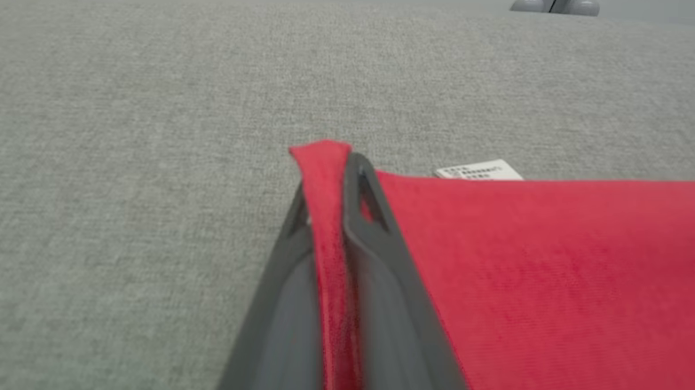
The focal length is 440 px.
(1) The surface at x=606, y=166 is how far from the surface at x=147, y=354?
Solution: 15.6 cm
(2) Depth to the surface at x=147, y=354, please.
Solution: 10.7 cm
(3) Say whether the surface at x=651, y=113 is located less than 8.4 cm from the camera that shot this.
Solution: nope
(4) Please report the distance between the lens and the surface at x=367, y=72.
Solution: 18.6 cm
(5) Report the depth difference of the surface at x=659, y=58 with respect to the surface at x=606, y=166.
Solution: 5.4 cm
(6) What's the depth of the surface at x=658, y=127 in this frame?
Solution: 17.0 cm
(7) If I'm looking through this camera, how far away is the surface at x=304, y=66?
Solution: 18.7 cm
(8) Tell me how far it is between the surface at x=659, y=58 and the surface at x=304, y=66.
Solution: 17.9 cm
